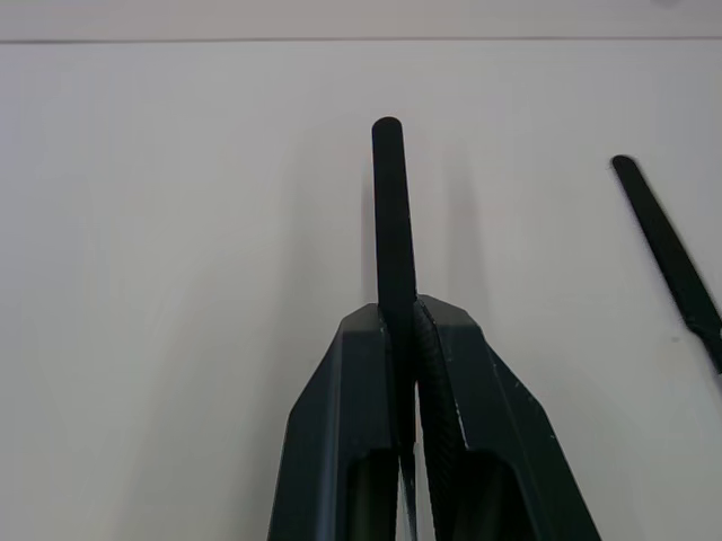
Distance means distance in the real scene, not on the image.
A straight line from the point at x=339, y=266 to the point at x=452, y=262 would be 3.7 cm long.
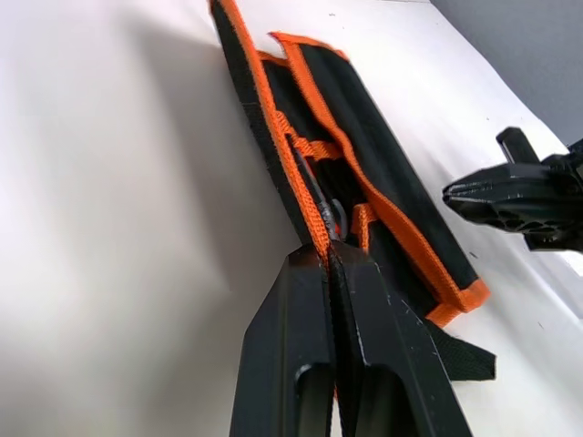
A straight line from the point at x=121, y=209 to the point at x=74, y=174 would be 1.7 cm long.
